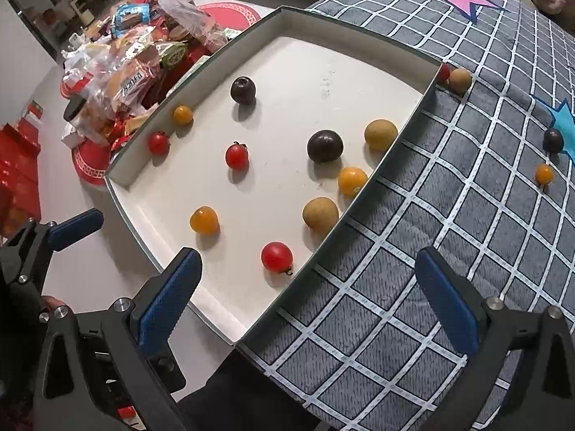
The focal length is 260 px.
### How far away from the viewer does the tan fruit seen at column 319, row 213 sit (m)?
0.171 m

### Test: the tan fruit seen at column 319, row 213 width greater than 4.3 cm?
no

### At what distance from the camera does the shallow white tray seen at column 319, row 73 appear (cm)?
25.2 cm

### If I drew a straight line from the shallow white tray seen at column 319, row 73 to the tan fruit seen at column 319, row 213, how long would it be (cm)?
15.6 cm

